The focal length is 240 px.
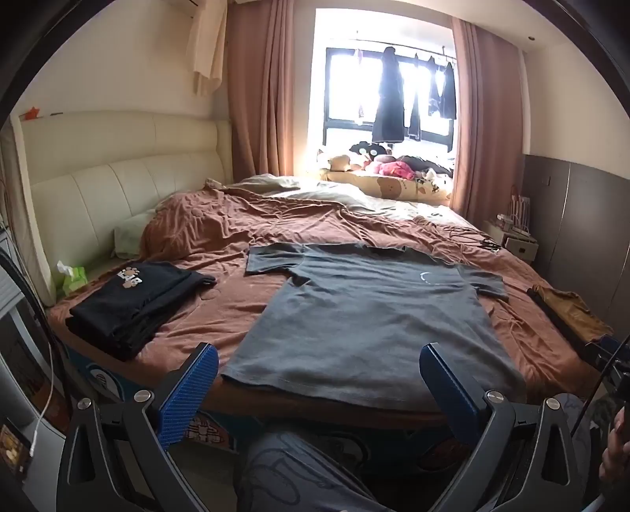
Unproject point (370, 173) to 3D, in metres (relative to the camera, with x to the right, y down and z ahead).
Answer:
(0.480, -0.887, 1.983)

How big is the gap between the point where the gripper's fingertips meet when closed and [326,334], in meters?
0.337

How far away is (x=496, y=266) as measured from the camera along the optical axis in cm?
78.8

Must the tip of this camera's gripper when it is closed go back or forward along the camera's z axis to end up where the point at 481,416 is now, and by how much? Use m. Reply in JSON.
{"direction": "back", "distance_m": 0.071}

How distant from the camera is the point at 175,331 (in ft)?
1.392

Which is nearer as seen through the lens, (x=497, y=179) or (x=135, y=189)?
(x=135, y=189)

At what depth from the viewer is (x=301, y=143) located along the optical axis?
1.641 m

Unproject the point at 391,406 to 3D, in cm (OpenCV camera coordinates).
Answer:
(11.5, 20.1, 31.5)

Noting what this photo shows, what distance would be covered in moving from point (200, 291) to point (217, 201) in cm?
60.2

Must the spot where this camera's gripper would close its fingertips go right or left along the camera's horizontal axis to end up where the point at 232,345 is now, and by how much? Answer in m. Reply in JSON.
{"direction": "left", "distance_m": 0.153}

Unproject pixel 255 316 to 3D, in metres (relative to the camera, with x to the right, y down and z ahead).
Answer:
(-0.131, 0.094, 0.508)

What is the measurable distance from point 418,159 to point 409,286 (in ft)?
5.733

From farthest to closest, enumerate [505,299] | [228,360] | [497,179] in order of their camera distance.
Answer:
[497,179]
[505,299]
[228,360]

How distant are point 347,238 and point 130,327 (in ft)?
2.621

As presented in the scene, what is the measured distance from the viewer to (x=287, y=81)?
1.094m

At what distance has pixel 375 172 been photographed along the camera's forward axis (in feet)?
6.540

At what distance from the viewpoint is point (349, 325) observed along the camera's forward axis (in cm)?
48.5

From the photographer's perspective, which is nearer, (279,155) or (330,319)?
(330,319)

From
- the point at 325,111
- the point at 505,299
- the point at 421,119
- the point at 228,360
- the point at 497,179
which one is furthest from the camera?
the point at 325,111

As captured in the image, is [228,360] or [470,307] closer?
[228,360]

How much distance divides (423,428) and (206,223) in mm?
929

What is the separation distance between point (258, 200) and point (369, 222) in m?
0.598

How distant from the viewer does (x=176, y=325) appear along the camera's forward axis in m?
0.449

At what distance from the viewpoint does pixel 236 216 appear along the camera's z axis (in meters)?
1.051

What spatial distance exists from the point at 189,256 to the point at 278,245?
0.321m

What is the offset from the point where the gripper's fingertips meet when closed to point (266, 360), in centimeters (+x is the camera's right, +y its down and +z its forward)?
(-8.1, 10.9, 24.5)

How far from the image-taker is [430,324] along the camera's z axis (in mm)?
480
